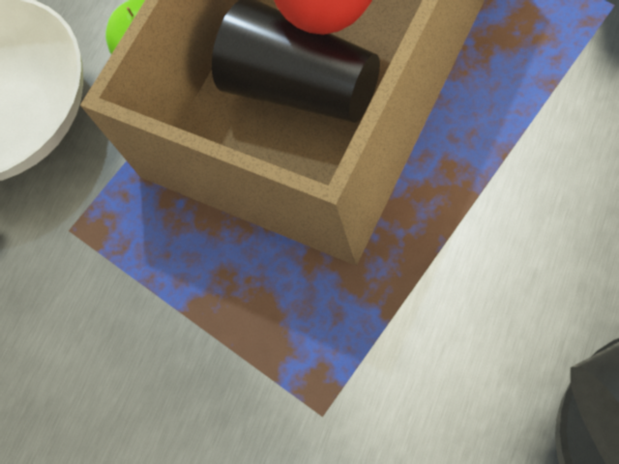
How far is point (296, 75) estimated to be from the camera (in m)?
0.625

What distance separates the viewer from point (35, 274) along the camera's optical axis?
676 mm

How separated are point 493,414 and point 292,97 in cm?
27.6

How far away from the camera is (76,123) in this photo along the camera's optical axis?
0.723 m

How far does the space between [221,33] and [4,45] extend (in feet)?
0.759

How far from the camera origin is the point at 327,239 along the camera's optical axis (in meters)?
0.604

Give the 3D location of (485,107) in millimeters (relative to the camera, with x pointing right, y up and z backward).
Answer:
(140, 99, -665)

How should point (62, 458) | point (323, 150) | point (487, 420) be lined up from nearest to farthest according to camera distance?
point (487, 420), point (62, 458), point (323, 150)

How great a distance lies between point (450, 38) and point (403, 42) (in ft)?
0.310

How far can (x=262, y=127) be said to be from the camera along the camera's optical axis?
0.688m

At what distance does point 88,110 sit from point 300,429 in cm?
27.2

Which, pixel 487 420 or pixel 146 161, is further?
pixel 146 161

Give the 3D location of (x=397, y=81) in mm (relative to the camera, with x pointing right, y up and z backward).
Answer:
(58, 99, -548)

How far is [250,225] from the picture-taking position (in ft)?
2.167

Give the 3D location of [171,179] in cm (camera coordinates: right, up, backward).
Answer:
(-10.8, 4.1, -65.2)

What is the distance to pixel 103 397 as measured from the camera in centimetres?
62.9

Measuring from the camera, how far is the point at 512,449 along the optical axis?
0.568 metres

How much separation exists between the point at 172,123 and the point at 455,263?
259 mm

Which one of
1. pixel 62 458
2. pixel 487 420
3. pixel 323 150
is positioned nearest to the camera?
pixel 487 420

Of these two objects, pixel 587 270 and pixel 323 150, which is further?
pixel 323 150

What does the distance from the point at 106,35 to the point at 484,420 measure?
16.93 inches

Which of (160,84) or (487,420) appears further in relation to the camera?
(160,84)

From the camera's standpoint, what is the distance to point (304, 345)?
61.8 cm
